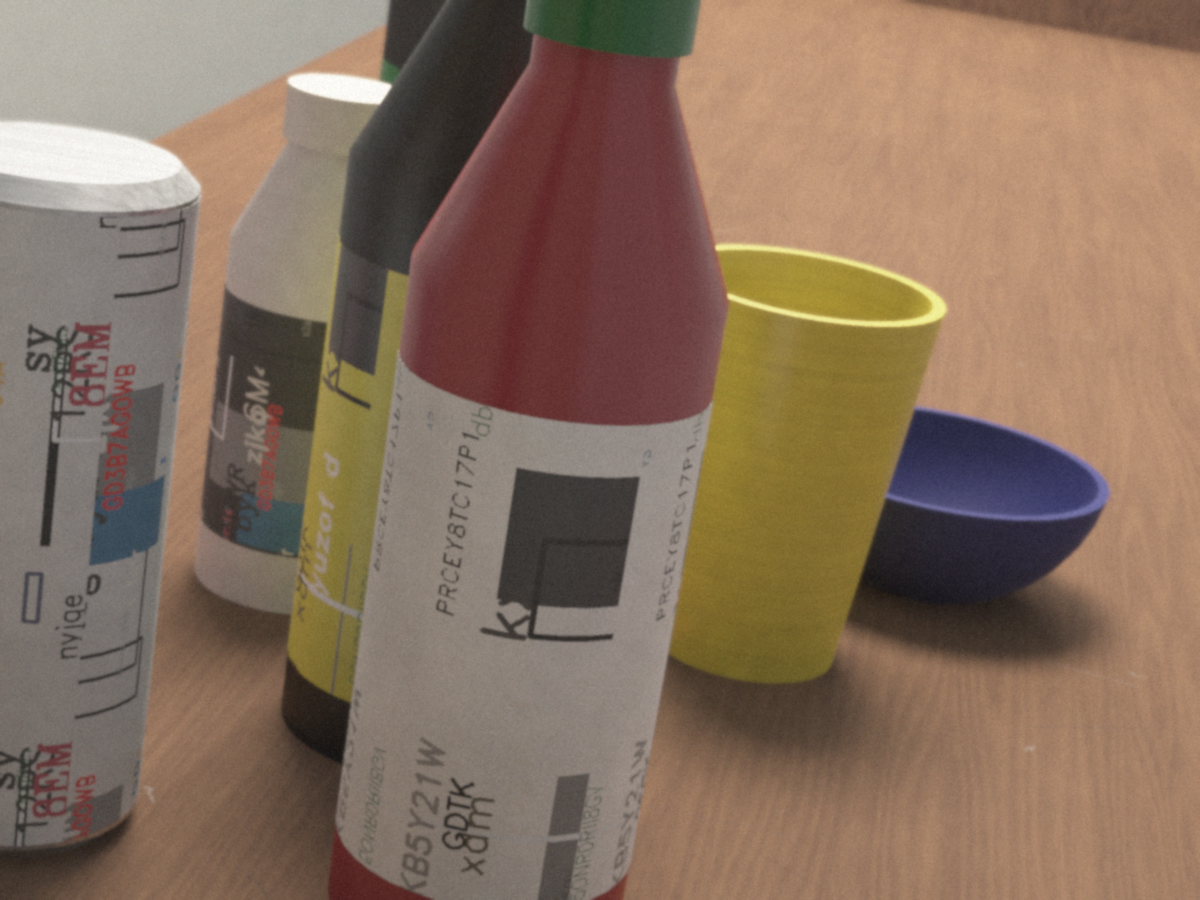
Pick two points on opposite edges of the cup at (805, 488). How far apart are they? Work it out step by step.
True size: about 11.0 cm
Opposite edges: (783, 682), (833, 258)
Size in pixels = sqrt((833 - 783)^2 + (682 - 258)^2) = 427 px
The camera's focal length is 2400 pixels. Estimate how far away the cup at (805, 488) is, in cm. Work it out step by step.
Distance = focal length * true size / size in pixels = 2400 * 11.0 / 427 = 61.8 cm
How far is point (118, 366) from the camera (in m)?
0.432
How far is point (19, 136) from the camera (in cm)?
44.6
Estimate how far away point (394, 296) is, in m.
0.488
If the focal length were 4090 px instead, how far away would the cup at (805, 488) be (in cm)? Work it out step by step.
Distance = focal length * true size / size in pixels = 4090 * 11.0 / 427 = 105.4 cm
